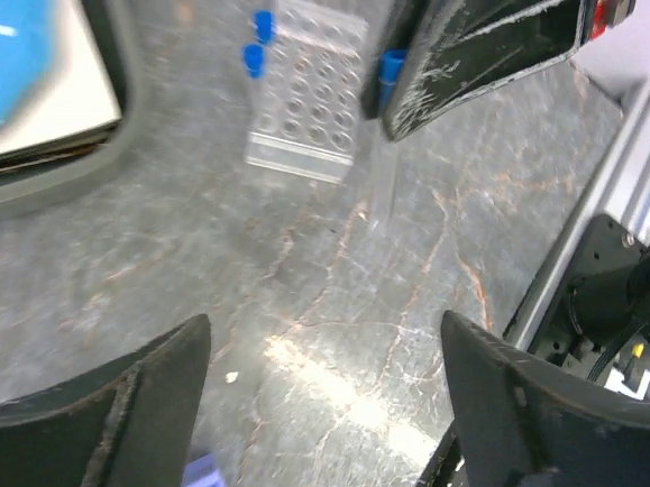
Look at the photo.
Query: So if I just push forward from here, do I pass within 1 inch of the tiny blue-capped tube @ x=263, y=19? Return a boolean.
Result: false
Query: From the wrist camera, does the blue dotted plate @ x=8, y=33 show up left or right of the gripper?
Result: left
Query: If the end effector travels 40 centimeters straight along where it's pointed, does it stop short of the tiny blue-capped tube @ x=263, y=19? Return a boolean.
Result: false
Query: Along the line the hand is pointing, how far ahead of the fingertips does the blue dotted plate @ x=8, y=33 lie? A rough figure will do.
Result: about 20 centimeters
